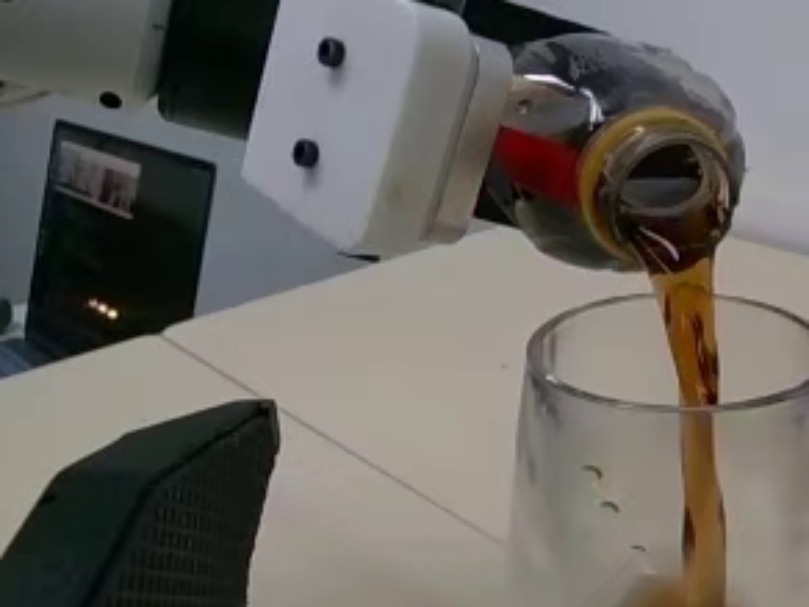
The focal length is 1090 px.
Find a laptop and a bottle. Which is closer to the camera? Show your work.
Laptop: at (123, 203), depth ~ 95.1 cm
Bottle: at (616, 137), depth ~ 20.8 cm
Depths: 20.8 < 95.1
Closer: bottle
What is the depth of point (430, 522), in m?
0.470
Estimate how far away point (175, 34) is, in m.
0.235
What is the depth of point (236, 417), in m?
0.093
